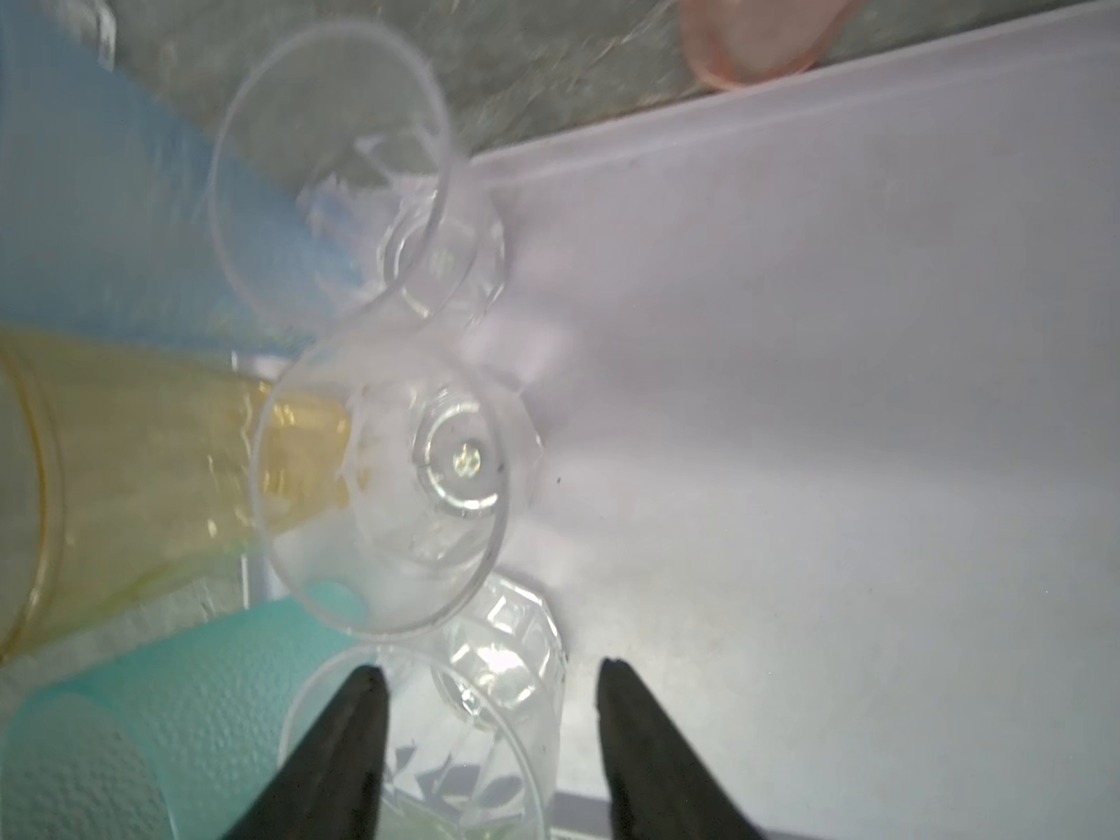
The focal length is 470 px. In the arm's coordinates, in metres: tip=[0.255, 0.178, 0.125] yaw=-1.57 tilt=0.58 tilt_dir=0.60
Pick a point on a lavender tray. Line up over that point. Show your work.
Lavender tray: at (852, 363)
Where the gripper would land: (577, 541)
Error right in the image ~ 0.100 m
Error up in the image ~ 0.069 m
Image right, in the arm's axes = (cos(yaw), sin(yaw)) = (cos(-1.57), sin(-1.57)) = (0.001, -1.000)
Image up, in the arm's axes = (-sin(yaw), cos(yaw)) = (1.000, 0.001)
Move = error right * image right + error up * image up = 0.100 * (0.001, -1.000) + 0.069 * (1.000, 0.001) = (0.069, -0.100) m
New position = tip + move = (0.255, 0.178) + (0.069, -0.100) = (0.324, 0.078) m
Length of the move = sqrt(0.069**2 + (-0.100)**2) = 0.121 m
Already lined up (within 0.02 m)? 0.121 >= 0.02, so no
